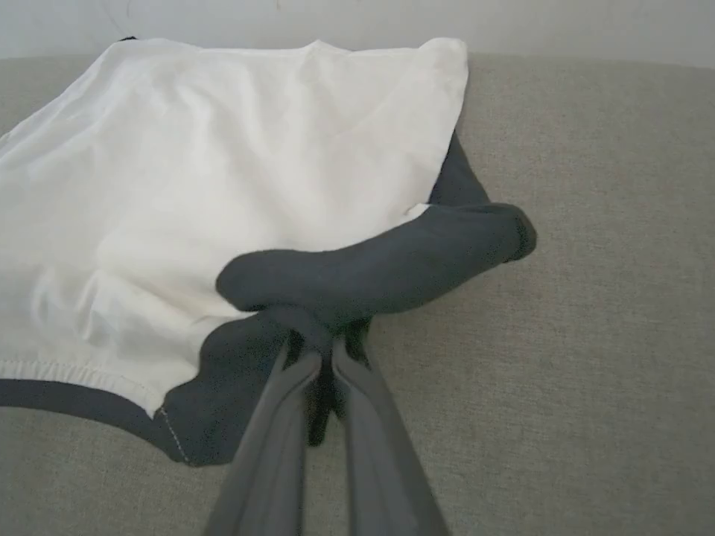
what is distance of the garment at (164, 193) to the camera I'd say 24.4 centimetres.
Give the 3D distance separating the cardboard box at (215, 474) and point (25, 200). I don't see the cardboard box anywhere in the frame.
